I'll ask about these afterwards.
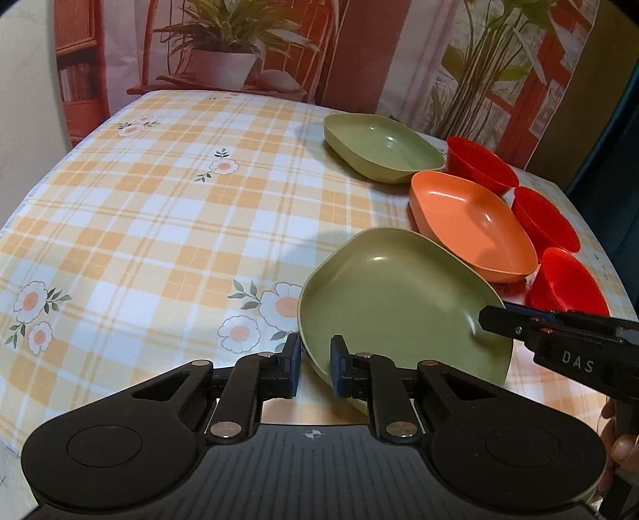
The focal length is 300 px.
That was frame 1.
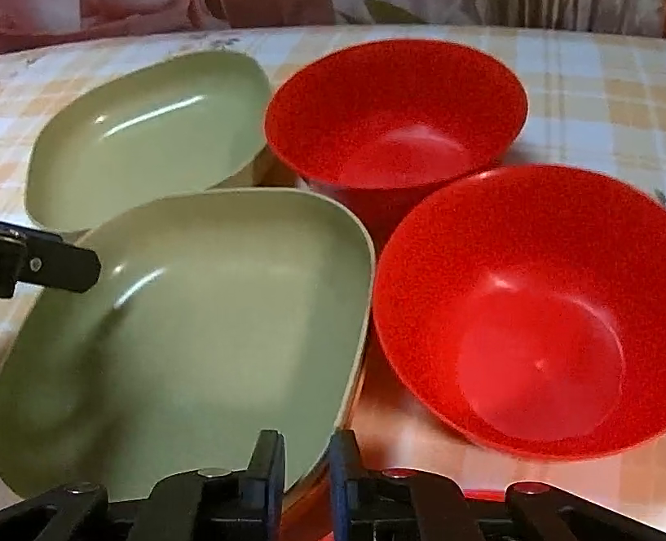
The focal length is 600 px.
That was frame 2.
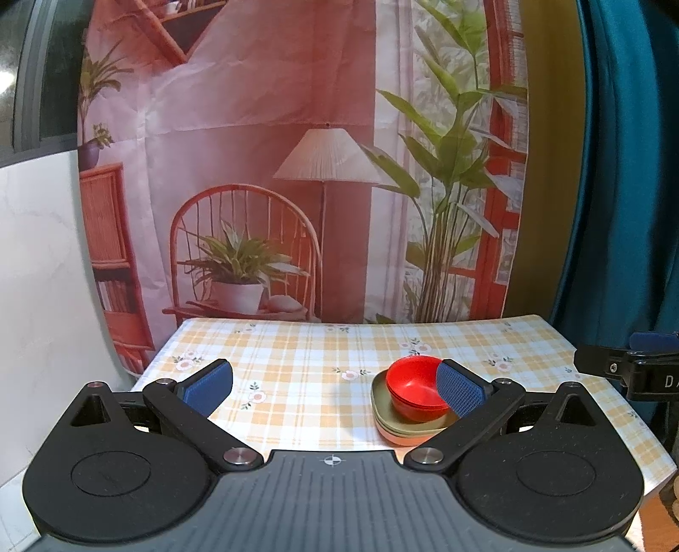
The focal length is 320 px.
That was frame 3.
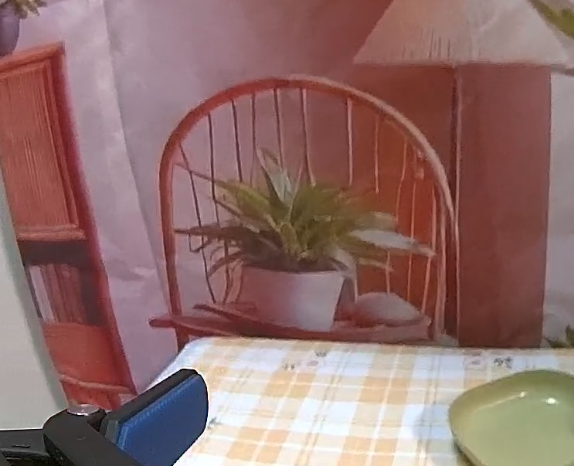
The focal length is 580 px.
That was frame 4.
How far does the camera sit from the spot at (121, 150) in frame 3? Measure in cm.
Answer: around 65.8 centimetres
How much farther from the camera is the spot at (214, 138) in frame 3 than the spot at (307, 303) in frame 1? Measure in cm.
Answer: 48.2 centimetres
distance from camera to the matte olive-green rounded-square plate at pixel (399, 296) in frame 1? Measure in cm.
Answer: around 21.8 centimetres
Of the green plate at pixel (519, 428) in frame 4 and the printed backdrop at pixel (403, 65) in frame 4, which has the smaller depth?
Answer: the green plate
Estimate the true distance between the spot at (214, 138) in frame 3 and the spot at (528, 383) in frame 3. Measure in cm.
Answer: around 86.3 centimetres
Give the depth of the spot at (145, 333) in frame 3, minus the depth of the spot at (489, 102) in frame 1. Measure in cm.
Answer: 40.7 centimetres
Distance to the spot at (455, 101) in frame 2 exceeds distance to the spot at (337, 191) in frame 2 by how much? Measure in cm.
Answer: around 7.1 centimetres
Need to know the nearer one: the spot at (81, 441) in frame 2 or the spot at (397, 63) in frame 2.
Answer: the spot at (81, 441) in frame 2
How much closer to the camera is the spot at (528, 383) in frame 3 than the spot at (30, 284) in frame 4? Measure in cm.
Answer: 46.2 centimetres
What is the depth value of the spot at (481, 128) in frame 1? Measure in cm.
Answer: around 51.8 centimetres
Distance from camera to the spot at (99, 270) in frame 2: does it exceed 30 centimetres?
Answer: nope
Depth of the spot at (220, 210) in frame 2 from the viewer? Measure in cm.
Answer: around 23.8 centimetres
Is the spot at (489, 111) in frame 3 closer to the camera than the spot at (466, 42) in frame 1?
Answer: nope
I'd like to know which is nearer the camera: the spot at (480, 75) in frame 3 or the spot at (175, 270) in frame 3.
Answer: the spot at (480, 75) in frame 3
